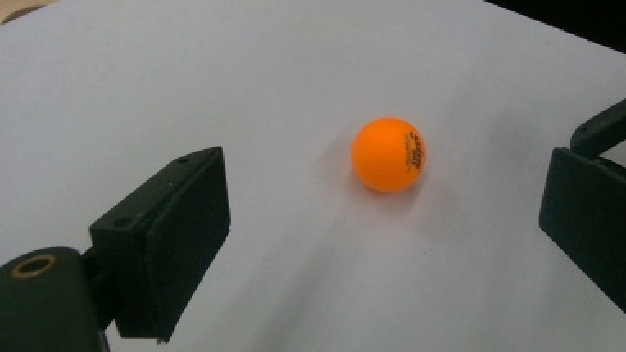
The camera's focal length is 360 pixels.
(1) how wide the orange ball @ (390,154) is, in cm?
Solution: 3.8 centimeters
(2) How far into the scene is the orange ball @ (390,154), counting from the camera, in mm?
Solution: 176 millimeters
